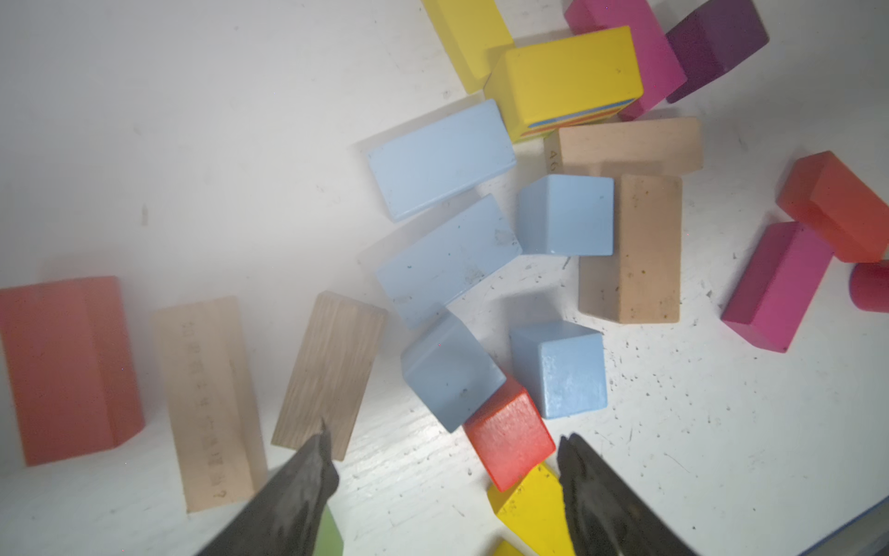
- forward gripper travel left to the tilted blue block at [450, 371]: 0.028 meters
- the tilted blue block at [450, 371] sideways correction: right by 0.003 meters
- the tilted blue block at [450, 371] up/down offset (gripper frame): up by 0.002 meters
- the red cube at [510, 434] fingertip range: 0.041 meters
